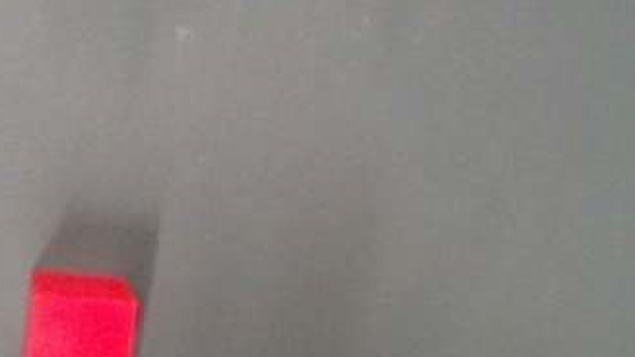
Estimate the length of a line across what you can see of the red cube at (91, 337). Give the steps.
Physical size ≈ 3.6 cm
Edge pixels: (25, 332), (133, 341)
Apparent size = √((133 - 25)² + (341 - 332)²) = 108 px
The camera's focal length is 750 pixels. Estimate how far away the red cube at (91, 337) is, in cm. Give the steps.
Distance = focal length × physical size / apparent size = 750 × 3.6 / 108 = 25.0 cm
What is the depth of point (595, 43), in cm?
32.3
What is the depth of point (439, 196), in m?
0.316
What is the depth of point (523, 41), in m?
0.314
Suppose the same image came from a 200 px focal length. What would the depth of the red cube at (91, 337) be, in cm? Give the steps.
Distance = focal length × physical size / apparent size = 200 × 3.6 / 108 = 6.7 cm
